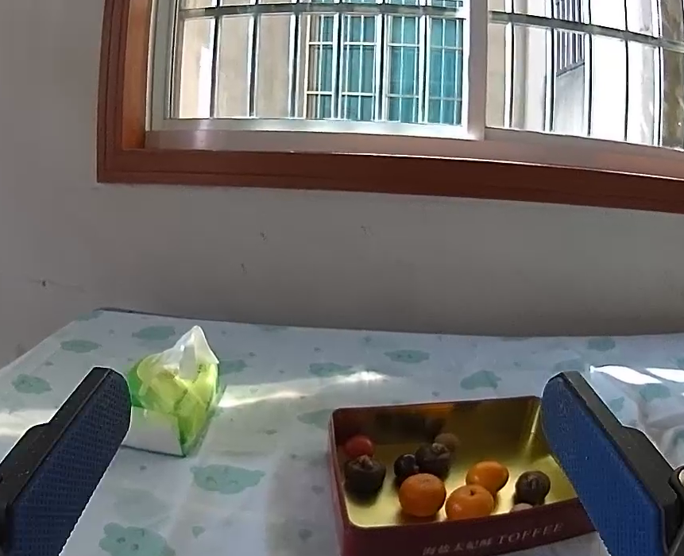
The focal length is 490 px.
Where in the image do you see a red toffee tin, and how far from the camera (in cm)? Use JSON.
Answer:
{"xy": [458, 546], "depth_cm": 33.0}

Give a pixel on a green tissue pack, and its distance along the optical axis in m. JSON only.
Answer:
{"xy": [172, 402], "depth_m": 0.465}

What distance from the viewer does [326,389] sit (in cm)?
62.0

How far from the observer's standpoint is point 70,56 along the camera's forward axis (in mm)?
866

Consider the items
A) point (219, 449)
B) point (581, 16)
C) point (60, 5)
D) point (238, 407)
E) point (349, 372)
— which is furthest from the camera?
point (581, 16)

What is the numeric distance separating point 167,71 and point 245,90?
0.194 meters

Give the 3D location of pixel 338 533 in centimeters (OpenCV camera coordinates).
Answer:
(-0.2, 20.5, 35.3)

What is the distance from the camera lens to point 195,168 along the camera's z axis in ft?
2.924

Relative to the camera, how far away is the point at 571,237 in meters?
0.842

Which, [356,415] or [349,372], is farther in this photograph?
[349,372]

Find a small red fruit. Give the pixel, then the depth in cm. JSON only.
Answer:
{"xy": [357, 445], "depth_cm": 46.4}

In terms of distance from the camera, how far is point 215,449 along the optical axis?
0.475 metres

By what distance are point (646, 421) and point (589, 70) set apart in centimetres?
82.9

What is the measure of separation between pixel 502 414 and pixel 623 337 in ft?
1.392

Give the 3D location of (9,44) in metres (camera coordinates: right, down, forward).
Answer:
(-0.805, -0.541, 0.873)

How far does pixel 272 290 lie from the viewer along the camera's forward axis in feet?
3.080

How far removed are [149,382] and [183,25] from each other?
0.900 metres

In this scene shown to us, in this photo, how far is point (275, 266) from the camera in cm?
92.6

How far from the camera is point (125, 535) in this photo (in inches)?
13.27

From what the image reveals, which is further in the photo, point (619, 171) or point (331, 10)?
point (331, 10)
